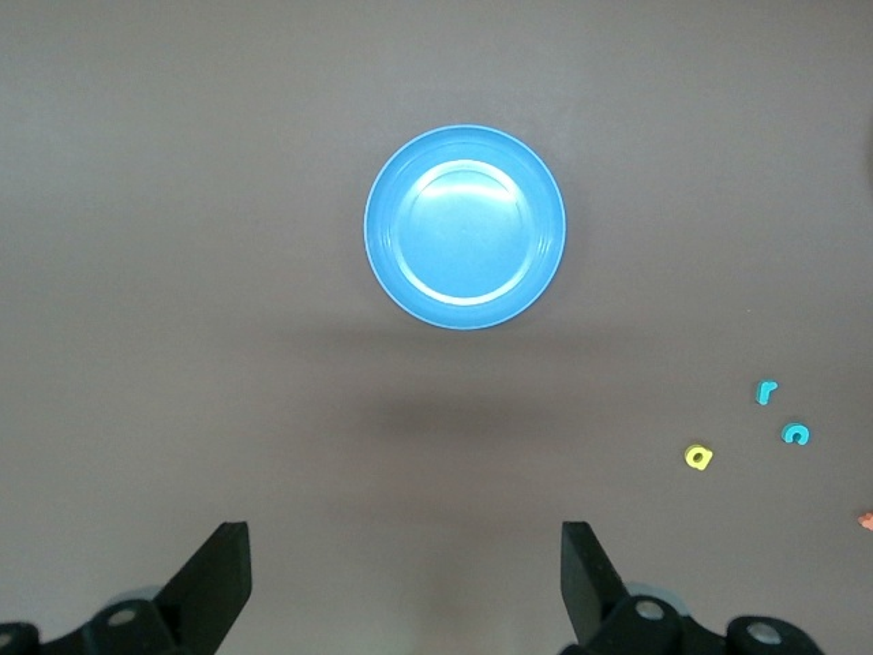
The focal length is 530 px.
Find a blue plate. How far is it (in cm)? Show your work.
Pixel: (465, 224)
Edges: (465, 126), (465, 329)
Size in pixels = 329 − 126 = 203 px
True size ≈ 19.8 cm
Distance = focal length × true size ÷ size in pixels = 530 × 19.8 ÷ 203 = 51.7 cm
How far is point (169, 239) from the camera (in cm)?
56.1
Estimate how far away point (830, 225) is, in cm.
51.9
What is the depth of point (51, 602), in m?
0.664
